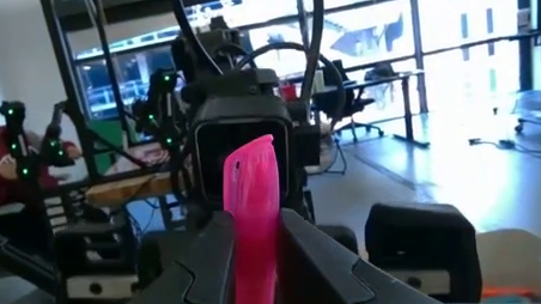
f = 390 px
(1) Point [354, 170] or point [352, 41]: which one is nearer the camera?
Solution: Point [354, 170].
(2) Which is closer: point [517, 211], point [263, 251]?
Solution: Point [263, 251].
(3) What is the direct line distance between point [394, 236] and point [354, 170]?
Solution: About 3.7 meters.
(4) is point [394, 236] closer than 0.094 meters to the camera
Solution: Nope.
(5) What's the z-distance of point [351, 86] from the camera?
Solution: About 4.1 meters.
